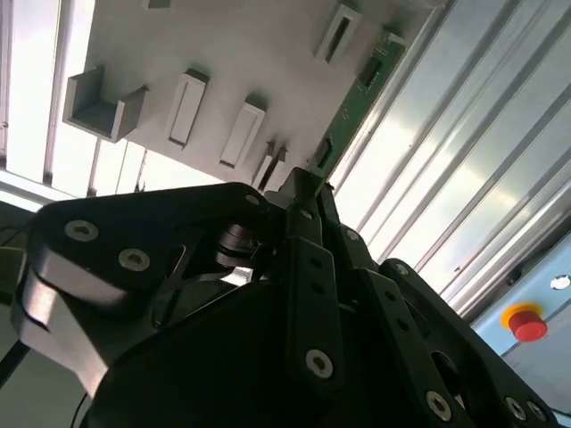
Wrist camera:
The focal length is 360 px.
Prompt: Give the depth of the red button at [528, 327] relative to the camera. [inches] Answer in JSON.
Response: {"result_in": 12.6}

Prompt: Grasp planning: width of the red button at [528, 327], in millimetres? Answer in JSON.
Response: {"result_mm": 27}

